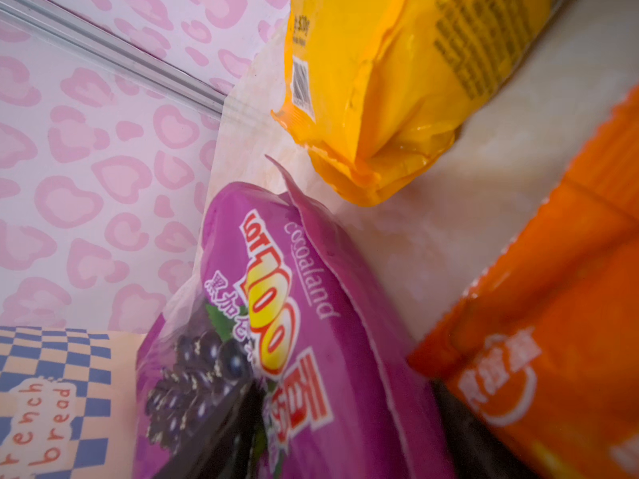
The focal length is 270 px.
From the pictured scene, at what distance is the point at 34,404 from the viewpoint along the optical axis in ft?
0.473

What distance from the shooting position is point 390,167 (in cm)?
9.4

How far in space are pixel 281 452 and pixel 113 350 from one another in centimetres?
17.3

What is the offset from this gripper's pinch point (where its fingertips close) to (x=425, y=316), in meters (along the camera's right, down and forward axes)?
(0.035, -0.022, 0.010)

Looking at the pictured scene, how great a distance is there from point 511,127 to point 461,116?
0.020 m

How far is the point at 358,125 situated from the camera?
0.081 metres

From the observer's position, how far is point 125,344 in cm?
19.3

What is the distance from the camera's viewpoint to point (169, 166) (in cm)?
50.9

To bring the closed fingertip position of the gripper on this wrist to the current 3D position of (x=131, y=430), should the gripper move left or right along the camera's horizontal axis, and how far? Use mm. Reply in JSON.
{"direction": "left", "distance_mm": 107}

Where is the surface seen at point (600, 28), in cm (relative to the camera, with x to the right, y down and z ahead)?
(8.4, -5.9, 7.3)

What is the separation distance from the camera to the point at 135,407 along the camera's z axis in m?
0.158

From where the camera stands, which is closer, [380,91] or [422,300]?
[380,91]

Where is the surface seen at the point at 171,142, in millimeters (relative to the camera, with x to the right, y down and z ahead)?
(-263, -163, 511)

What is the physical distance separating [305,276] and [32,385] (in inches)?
6.73

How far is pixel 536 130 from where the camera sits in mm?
83

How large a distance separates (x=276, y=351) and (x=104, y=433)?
0.445 feet

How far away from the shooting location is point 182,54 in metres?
0.452

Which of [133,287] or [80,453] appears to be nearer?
[80,453]

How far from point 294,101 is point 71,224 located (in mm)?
461

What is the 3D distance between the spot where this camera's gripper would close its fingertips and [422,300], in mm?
46

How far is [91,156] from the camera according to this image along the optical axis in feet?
1.479

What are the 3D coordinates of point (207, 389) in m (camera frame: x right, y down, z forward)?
(-0.042, 0.053, 0.106)

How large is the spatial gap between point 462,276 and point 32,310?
55.9 centimetres

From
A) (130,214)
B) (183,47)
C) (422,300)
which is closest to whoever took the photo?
(422,300)

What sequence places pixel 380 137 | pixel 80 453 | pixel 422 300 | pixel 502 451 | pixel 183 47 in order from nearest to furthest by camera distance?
pixel 502 451 → pixel 380 137 → pixel 422 300 → pixel 80 453 → pixel 183 47

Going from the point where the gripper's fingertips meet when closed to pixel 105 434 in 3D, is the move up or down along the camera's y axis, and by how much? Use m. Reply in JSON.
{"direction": "down", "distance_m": 0.042}

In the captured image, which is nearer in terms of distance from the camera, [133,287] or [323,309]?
[323,309]
